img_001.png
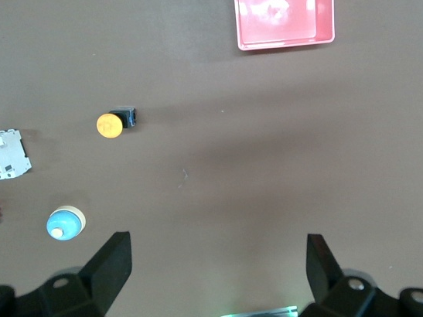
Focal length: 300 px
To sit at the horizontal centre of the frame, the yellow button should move right.
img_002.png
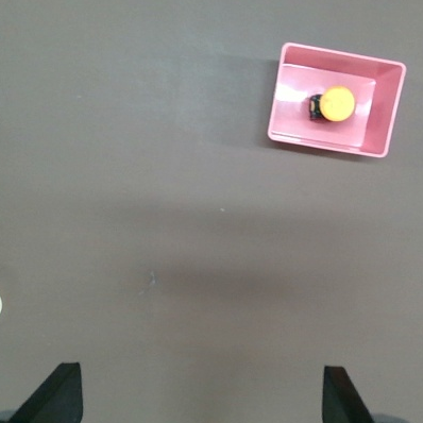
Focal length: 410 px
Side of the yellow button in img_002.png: right.
